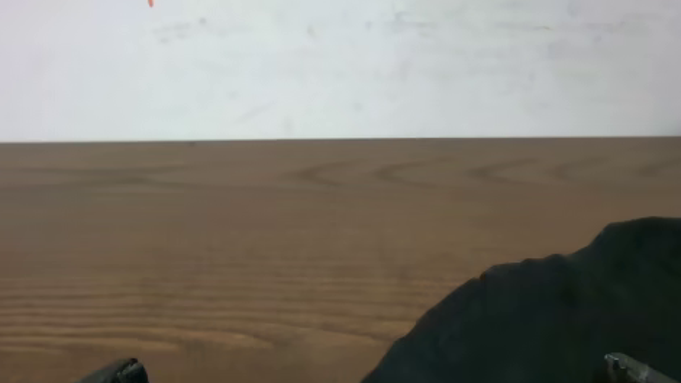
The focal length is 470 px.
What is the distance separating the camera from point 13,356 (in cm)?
31.5

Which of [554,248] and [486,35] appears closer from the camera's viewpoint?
[554,248]

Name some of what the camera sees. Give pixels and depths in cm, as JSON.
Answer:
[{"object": "dark fabric", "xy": [631, 331], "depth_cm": 31.0}, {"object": "white wall", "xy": [370, 39], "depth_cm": 54.5}]

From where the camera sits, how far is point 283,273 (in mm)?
381

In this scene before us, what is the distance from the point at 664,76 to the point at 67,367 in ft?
2.232

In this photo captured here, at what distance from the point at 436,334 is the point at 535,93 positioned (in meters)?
0.382

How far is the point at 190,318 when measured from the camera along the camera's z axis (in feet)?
1.115

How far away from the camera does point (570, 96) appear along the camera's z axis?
57.3 centimetres

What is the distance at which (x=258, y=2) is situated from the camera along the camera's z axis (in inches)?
20.78

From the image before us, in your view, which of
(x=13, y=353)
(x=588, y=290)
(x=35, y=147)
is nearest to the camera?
(x=13, y=353)

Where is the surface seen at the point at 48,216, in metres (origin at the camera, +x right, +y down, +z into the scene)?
(-0.278, 0.025, 0.466)

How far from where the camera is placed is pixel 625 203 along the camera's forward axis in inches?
18.18

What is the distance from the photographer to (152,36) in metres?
0.547

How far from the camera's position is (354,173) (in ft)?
1.737

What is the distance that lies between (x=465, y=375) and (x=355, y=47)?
1.279 ft

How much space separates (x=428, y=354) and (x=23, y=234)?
377 millimetres

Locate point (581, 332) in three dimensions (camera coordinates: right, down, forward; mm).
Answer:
(167, 98, 310)

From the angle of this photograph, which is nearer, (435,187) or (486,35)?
(435,187)
